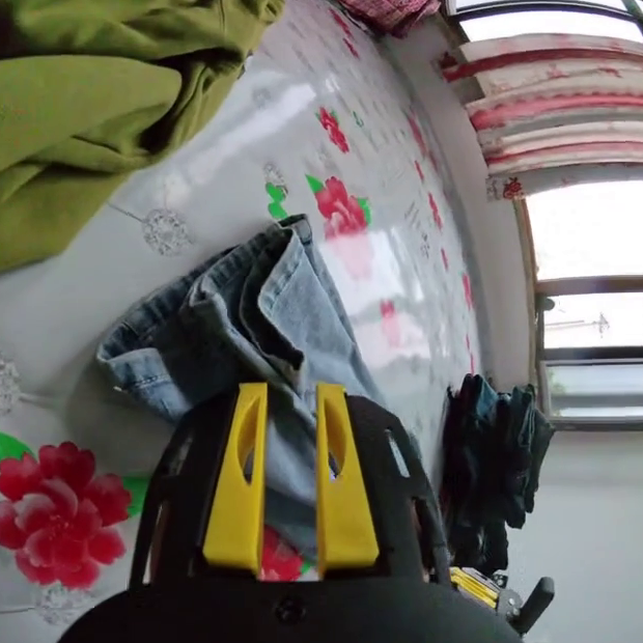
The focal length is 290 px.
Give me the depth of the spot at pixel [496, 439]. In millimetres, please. 714mm
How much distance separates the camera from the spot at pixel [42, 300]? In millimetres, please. 119mm
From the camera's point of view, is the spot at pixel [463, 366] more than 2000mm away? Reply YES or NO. NO
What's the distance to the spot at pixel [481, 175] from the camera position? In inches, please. 59.3in
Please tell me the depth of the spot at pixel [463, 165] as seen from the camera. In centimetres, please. 152.9cm
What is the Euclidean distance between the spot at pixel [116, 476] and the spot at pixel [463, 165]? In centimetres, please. 198.2cm
